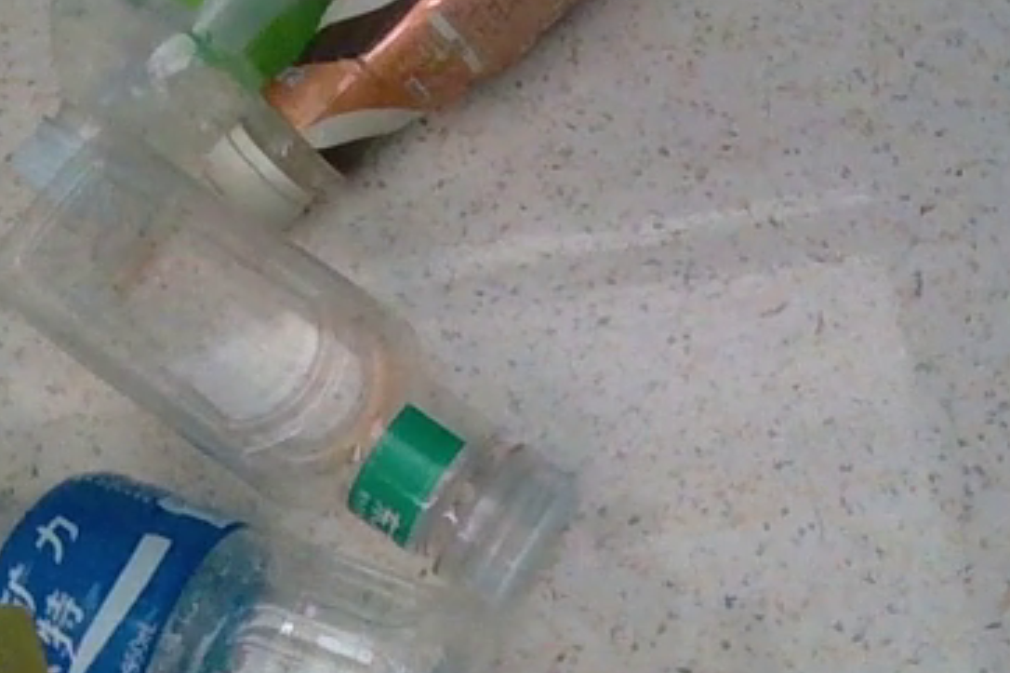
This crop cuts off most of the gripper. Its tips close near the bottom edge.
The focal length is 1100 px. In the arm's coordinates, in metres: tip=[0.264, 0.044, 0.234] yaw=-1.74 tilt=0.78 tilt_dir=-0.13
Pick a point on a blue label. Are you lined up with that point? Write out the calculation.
Blue label: at (99, 559)
Where the gripper would land if lowered vertically: (613, 627)
Error right in the picture ~ -0.121 m
Error up in the picture ~ 0.017 m
Picture right, in the arm's axes = (cos(yaw), sin(yaw)) = (cos(-1.74), sin(-1.74)) = (-0.168, -0.986)
Picture up, in the arm's axes = (-sin(yaw), cos(yaw)) = (0.986, -0.168)
Move = error right * picture right + error up * picture up = -0.121 * (-0.168, -0.986) + 0.017 * (0.986, -0.168) = (0.037, 0.116) m
Target = tip + move = (0.264, 0.044) + (0.037, 0.116) = (0.301, 0.160) m
Distance to move = sqrt(0.037**2 + 0.116**2) = 0.122 m
Lined up (within 0.02 m)? 0.122 >= 0.02, so no
